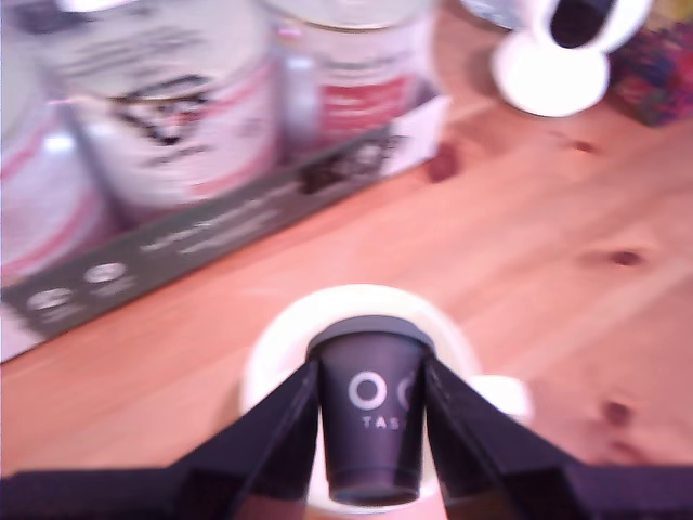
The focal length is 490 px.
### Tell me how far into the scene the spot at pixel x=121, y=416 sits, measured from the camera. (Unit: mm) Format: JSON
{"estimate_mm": 241}

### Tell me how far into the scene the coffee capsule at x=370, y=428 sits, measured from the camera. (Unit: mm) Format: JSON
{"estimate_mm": 111}

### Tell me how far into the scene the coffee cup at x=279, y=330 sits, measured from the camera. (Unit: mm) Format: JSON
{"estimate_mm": 186}

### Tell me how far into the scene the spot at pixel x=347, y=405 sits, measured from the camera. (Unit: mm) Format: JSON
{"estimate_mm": 116}

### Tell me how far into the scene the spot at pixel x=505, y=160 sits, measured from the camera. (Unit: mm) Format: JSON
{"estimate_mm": 354}

